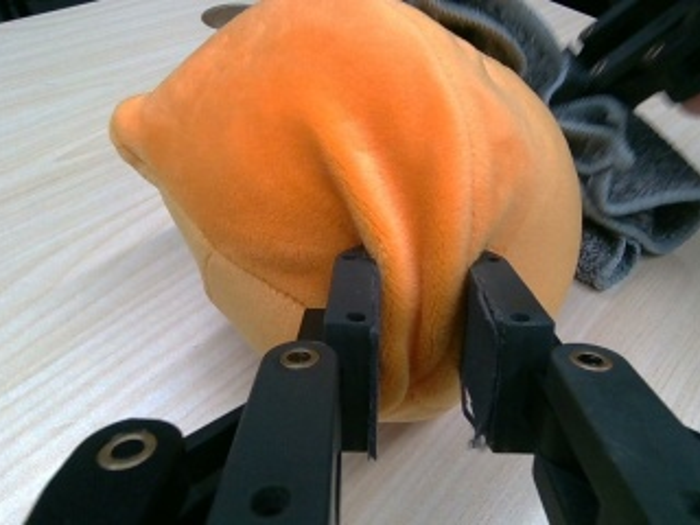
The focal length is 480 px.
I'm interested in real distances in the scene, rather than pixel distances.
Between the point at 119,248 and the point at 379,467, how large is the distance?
0.143 metres

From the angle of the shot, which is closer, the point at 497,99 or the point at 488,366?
the point at 488,366

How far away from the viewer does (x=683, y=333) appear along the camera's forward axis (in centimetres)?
19.3

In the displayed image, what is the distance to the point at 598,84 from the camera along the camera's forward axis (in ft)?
0.556

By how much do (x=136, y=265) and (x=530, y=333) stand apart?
17.8cm

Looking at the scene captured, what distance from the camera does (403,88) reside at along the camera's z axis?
3.59 inches

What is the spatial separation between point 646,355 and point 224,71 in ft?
0.609

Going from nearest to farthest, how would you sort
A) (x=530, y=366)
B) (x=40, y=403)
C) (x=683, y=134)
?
(x=530, y=366), (x=40, y=403), (x=683, y=134)

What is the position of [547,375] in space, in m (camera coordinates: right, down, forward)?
(0.030, 0.017, 0.071)

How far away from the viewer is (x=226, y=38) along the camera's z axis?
0.365 ft

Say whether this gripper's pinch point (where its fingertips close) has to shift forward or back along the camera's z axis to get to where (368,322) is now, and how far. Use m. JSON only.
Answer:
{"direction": "back", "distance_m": 0.037}

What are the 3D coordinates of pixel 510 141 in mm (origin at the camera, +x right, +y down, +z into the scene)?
(40, -30, 117)

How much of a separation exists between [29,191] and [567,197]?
0.237 meters

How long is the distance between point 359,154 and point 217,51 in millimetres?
46

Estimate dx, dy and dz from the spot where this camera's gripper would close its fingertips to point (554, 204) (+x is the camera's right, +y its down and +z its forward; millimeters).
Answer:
(40, -23, 15)

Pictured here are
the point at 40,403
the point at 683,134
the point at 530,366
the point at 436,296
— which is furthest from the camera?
the point at 683,134

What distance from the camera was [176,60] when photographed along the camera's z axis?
12.65 inches

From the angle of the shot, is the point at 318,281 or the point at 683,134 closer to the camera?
the point at 318,281

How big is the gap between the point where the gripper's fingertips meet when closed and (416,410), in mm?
28

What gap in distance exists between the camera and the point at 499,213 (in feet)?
0.349

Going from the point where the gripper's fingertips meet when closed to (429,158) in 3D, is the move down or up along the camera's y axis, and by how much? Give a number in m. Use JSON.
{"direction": "up", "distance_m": 0.028}

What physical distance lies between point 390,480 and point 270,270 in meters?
0.084

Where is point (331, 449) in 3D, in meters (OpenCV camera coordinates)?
(-0.002, 0.022, 0.055)

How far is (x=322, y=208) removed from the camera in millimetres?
100

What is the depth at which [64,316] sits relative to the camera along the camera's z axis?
0.616ft

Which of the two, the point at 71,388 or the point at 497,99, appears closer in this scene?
the point at 497,99

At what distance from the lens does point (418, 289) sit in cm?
9.7
